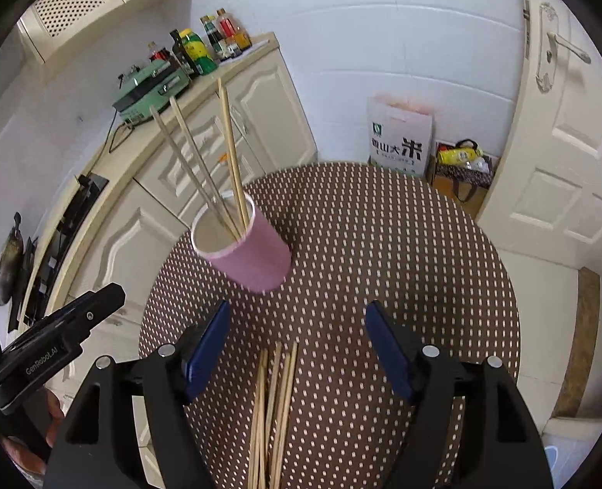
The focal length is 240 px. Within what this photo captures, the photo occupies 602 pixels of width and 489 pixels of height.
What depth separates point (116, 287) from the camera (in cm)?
12.5

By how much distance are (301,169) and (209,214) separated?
0.652ft

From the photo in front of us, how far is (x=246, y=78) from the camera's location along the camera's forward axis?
0.718 meters

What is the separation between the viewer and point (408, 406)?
0.608ft

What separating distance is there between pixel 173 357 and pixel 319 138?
1.299 m

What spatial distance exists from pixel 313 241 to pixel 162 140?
1.857 ft

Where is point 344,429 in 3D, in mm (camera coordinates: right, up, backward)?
(47, -195, -192)

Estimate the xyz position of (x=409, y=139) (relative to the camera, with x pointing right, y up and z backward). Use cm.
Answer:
(39.9, 38.2, -74.2)

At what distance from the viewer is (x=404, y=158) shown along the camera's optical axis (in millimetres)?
833

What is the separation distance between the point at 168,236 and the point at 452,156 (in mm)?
1093

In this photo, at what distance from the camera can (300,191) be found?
0.363 meters

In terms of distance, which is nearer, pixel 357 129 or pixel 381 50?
pixel 381 50

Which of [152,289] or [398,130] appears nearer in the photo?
[152,289]

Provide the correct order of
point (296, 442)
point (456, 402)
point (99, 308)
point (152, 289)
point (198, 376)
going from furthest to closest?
point (152, 289) → point (296, 442) → point (456, 402) → point (99, 308) → point (198, 376)

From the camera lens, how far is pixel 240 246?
0.691 feet

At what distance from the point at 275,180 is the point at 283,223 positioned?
0.302 ft

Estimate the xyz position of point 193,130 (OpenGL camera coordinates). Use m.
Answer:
(-0.340, 0.361, -0.637)

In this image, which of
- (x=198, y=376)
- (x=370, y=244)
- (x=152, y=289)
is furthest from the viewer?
(x=152, y=289)

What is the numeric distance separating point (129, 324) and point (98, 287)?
186 mm

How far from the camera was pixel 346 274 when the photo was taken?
27.8 cm

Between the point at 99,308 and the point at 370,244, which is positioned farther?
the point at 370,244

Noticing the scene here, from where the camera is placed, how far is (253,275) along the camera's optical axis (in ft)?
0.843

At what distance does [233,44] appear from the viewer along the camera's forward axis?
690 mm
